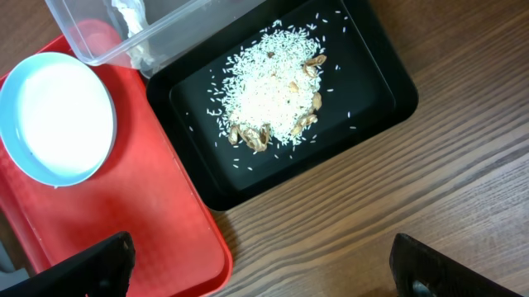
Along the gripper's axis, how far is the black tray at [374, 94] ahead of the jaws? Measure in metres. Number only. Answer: 0.245
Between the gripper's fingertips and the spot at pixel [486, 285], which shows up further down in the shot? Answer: The spot at pixel [486, 285]
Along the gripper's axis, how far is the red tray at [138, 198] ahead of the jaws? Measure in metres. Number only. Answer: 0.244
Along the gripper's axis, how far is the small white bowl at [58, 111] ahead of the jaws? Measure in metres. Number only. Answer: 0.298
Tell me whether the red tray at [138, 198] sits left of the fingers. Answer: Yes
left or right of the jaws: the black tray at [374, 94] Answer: right
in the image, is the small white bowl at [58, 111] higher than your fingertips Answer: Yes
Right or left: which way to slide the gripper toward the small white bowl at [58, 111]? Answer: left
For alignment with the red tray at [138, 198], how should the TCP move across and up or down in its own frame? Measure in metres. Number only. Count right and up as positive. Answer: (-0.178, -0.153)
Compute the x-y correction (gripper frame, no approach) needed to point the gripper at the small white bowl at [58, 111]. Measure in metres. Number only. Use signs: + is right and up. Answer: (-0.297, -0.041)
